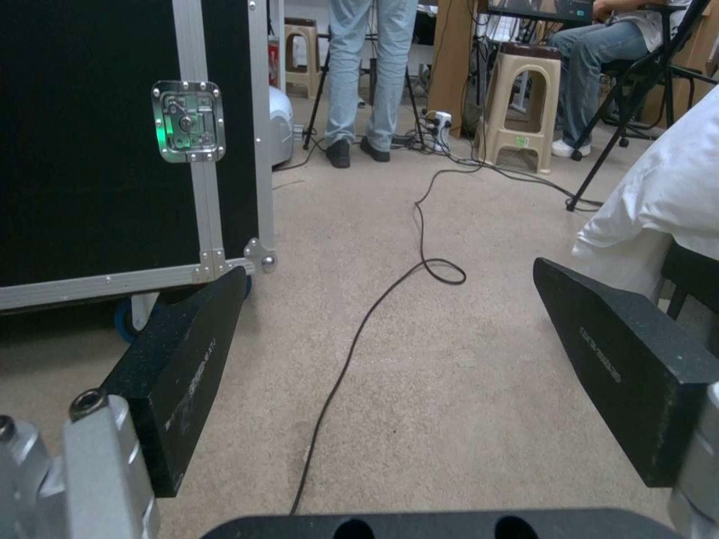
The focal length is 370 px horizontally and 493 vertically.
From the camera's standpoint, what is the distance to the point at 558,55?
1.602 metres

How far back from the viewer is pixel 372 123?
1.627 meters

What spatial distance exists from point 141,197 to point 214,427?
0.992 feet

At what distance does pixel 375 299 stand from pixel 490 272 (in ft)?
1.192

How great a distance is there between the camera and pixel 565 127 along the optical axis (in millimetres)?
1926

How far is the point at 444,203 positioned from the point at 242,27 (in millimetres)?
942

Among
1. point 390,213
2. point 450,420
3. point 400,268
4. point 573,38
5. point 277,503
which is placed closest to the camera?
point 277,503

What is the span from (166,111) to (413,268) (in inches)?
26.10

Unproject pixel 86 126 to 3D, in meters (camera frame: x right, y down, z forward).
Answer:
(-0.398, -0.156, 0.523)

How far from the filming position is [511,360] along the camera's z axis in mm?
780

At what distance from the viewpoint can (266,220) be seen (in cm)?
64.1

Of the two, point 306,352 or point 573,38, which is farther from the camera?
point 573,38

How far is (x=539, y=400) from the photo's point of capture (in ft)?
2.304

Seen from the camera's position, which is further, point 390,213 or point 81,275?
point 390,213

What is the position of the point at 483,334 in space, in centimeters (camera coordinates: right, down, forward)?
(28.2, 11.1, 83.4)

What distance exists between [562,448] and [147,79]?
80.4cm

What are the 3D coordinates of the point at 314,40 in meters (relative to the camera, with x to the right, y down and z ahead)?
(-0.291, -1.080, 2.276)

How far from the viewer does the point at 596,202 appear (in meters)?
1.490

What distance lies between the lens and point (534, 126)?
174.7cm

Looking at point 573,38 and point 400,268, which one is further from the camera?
point 573,38

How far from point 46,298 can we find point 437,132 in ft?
5.380

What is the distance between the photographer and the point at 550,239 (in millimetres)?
1212

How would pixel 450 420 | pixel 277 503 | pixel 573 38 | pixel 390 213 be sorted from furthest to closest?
pixel 573 38
pixel 390 213
pixel 450 420
pixel 277 503
